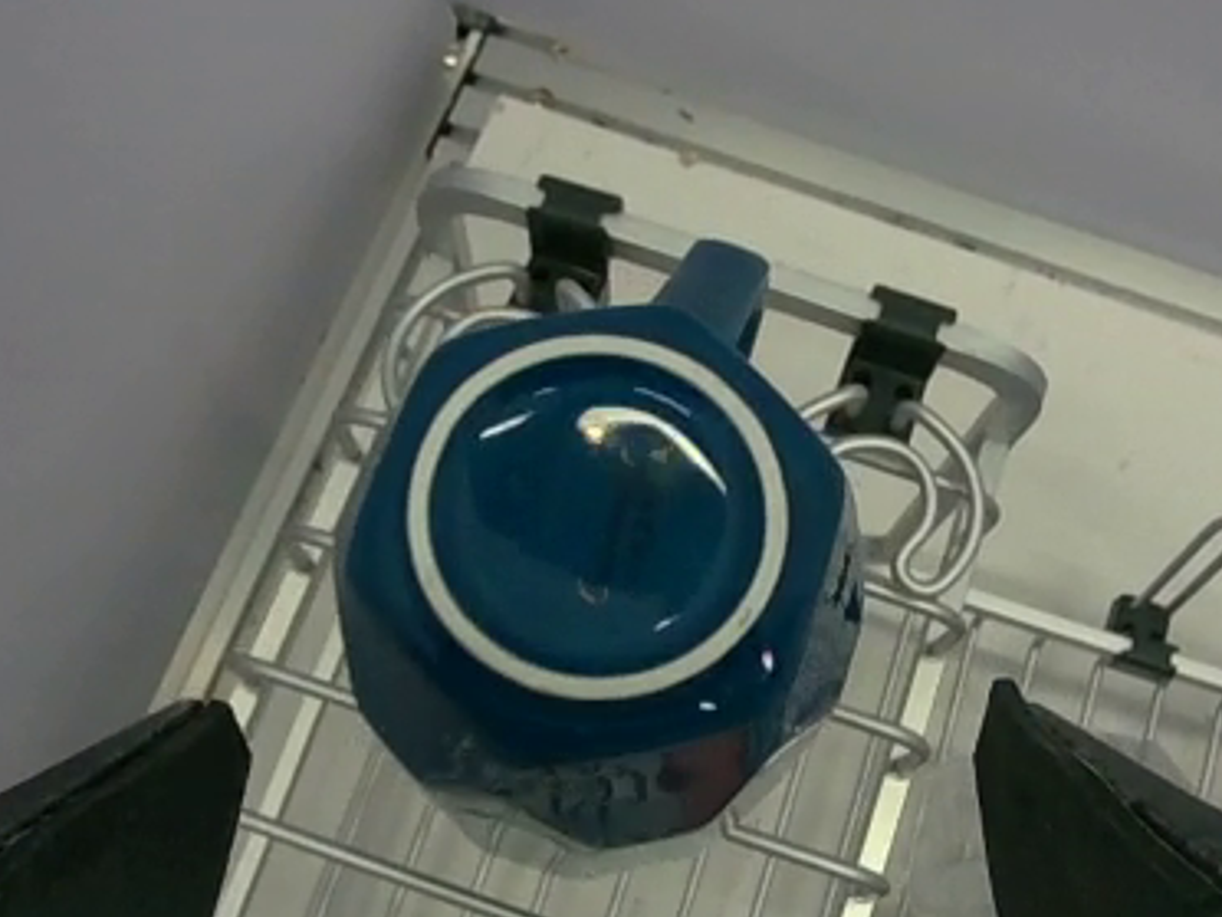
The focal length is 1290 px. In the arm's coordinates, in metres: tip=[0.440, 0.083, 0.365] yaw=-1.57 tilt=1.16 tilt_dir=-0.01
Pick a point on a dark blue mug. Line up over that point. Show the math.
Dark blue mug: at (599, 543)
Where the gripper would land: (597, 774)
Error right in the image ≈ 0.000 m
Error up in the image ≈ 0.028 m
Image right, in the arm's axes = (cos(yaw), sin(yaw)) = (cos(-1.57), sin(-1.57)) = (0.001, -1.000)
Image up, in the arm's axes = (-sin(yaw), cos(yaw)) = (1.000, 0.001)
Move = error right · image right + error up · image up = 0.000 · (0.001, -1.000) + 0.028 · (1.000, 0.001) = (0.028, 0.000) m
New position = tip + move = (0.440, 0.083) + (0.028, 0.000) = (0.468, 0.083) m
Length of the move = √(0.028² + 0.000²) = 0.028 m
Lined up before moving (within 0.02 m)? 0.028 ≥ 0.02, so no
